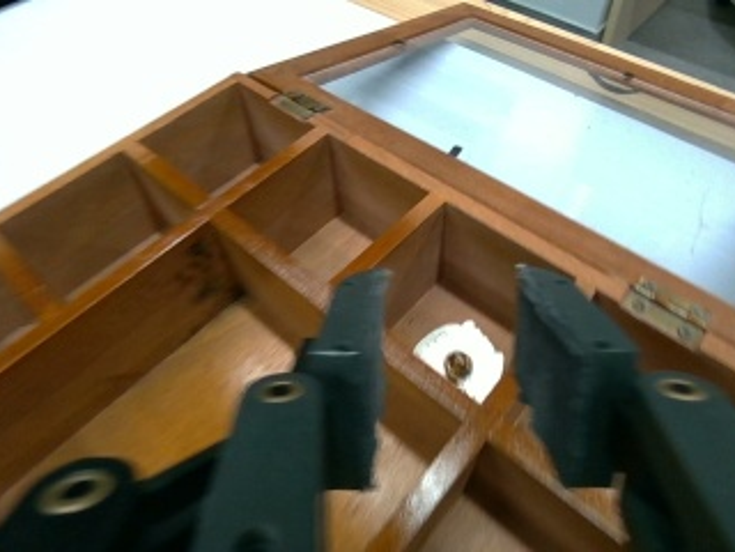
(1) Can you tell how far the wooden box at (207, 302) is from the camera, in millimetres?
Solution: 218 mm.
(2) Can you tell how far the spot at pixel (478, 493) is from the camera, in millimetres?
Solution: 169 mm.
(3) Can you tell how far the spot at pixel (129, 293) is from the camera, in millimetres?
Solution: 186 mm.
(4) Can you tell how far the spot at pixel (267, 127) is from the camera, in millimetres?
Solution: 253 mm.
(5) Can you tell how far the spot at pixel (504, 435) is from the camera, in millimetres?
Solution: 135 mm.
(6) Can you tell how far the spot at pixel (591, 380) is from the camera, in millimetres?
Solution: 69 mm.
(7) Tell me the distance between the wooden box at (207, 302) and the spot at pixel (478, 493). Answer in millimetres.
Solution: 133 mm.
